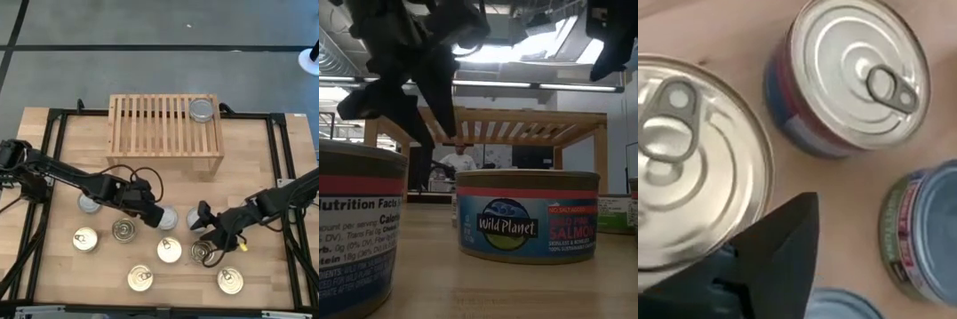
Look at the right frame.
* **measured depth of the silver-lidded can near (839,59):** 20.6 centimeters.
* **the silver-lidded can near (839,59) width:** 9.3 centimeters.
